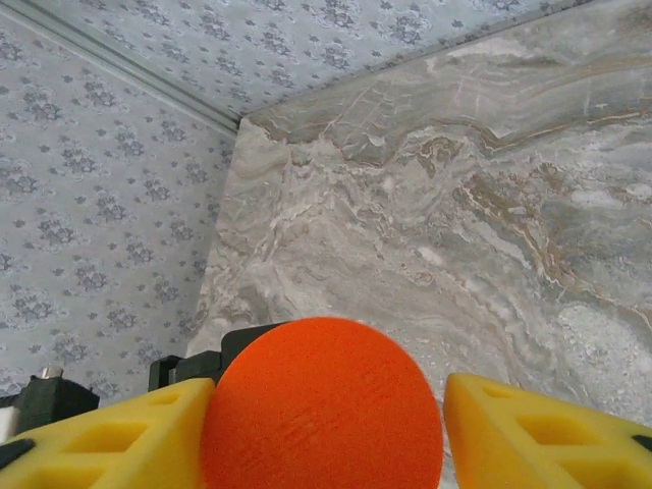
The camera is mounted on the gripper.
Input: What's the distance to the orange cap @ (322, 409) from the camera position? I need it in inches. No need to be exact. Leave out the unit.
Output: 3
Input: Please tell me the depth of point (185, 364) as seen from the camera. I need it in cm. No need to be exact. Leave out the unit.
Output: 16
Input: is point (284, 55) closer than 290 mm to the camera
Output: No
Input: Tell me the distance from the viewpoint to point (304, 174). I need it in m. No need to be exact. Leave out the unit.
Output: 0.60
